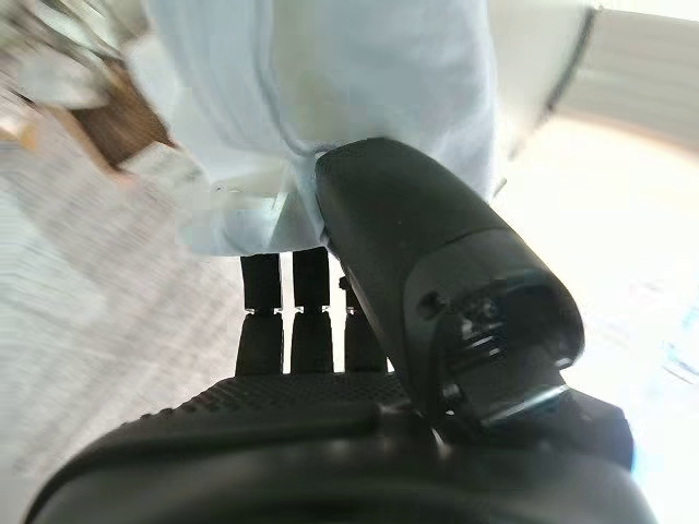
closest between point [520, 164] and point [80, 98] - Point [80, 98].
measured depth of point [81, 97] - 47 centimetres.
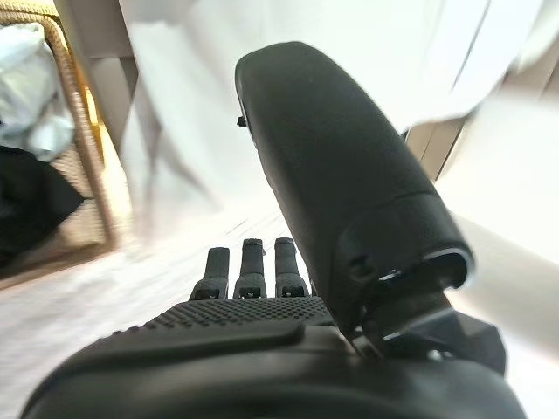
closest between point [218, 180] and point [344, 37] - Point [344, 37].
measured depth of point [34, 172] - 48 centimetres.
